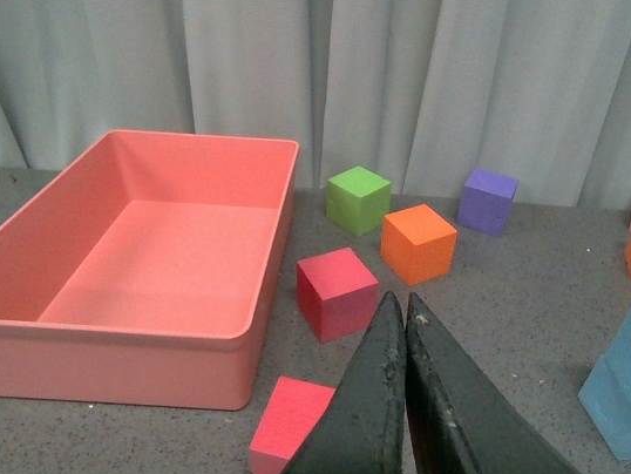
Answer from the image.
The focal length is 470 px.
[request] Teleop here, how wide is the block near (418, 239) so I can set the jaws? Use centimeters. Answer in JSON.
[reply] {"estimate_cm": 9.7}
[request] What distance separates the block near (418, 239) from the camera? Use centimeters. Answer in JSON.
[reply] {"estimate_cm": 50.8}
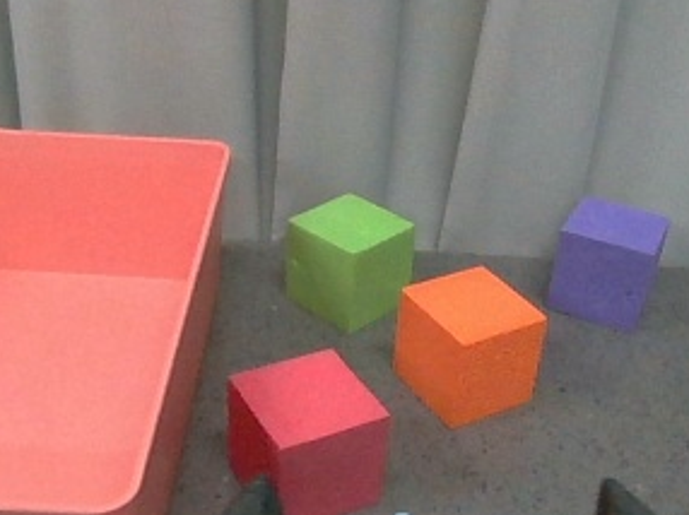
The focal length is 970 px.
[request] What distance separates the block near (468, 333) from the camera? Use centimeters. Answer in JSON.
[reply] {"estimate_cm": 52.6}
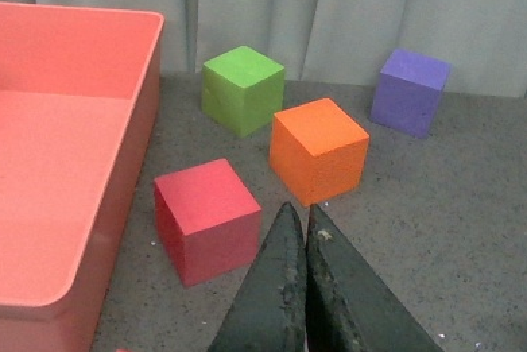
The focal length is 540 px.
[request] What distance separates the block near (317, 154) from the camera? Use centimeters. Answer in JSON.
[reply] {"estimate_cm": 43.4}
